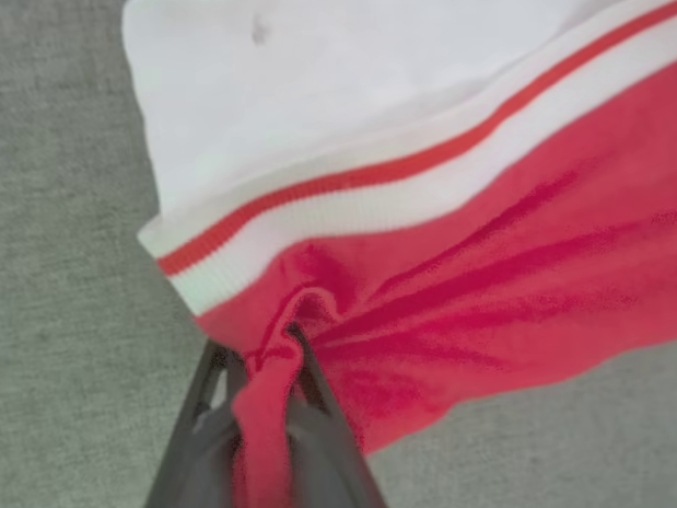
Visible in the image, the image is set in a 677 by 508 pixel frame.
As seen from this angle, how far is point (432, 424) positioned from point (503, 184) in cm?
6.3

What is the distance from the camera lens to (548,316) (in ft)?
0.446

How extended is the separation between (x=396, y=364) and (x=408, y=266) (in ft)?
0.079

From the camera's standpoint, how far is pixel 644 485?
16.9cm

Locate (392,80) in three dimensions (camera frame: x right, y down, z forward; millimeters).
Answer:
(11, -34, 108)

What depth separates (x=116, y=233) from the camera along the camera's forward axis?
107mm

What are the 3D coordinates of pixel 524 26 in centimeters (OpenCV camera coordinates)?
(3.8, -4.6, 11.4)

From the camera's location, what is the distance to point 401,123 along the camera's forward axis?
0.360 ft

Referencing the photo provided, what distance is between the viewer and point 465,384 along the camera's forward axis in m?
0.129

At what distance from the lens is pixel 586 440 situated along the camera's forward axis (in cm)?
15.7

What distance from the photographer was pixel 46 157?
0.101 m

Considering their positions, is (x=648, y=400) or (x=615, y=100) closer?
(x=615, y=100)

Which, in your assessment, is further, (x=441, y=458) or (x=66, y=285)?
(x=441, y=458)

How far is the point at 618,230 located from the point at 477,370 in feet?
0.158

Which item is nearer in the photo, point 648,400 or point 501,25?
point 501,25

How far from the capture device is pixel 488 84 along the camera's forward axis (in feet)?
0.374

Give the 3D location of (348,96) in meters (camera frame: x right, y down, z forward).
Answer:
(0.002, -0.031, 0.106)

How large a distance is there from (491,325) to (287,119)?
0.222 ft

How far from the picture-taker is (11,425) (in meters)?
0.110

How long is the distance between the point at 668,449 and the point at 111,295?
0.163 metres

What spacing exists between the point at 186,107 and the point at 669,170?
0.110 meters
